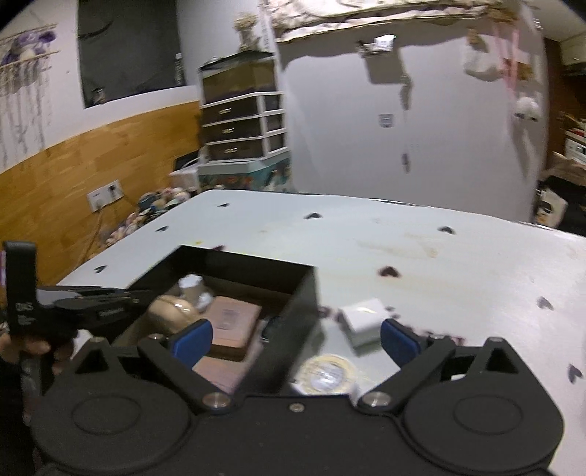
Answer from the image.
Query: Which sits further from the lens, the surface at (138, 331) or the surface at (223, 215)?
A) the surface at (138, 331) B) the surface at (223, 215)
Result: B
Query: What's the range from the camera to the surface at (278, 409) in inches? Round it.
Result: 2 inches
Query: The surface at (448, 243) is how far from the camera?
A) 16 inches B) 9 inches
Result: A
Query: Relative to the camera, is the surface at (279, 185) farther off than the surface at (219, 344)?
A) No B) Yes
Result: B
